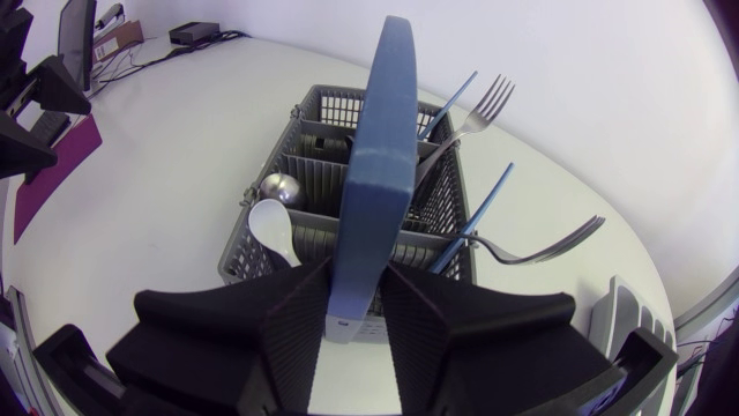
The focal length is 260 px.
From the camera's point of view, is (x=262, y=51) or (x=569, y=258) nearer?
(x=569, y=258)

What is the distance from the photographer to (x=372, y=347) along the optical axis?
213 millimetres

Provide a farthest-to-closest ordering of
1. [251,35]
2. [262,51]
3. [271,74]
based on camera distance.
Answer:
[251,35], [262,51], [271,74]

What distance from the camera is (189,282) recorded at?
22.5 cm

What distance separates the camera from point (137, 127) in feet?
1.228

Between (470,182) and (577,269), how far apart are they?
0.748 ft

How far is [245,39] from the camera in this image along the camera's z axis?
0.683m

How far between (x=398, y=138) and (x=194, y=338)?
2.59 inches

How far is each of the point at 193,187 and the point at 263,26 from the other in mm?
627

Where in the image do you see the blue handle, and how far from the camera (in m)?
(379, 138), 0.067 m

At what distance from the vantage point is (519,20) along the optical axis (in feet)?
1.101

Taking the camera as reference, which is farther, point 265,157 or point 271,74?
point 271,74

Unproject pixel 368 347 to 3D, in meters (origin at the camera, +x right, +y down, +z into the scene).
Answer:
(0.009, 0.140, 0.213)

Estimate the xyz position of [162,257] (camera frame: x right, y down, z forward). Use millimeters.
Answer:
(-227, 72, 235)

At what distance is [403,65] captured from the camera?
0.091 meters

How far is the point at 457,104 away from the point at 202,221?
0.525 meters

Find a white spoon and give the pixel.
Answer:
(275, 225)

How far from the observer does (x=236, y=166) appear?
1.100ft

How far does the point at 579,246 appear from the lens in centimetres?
31.0
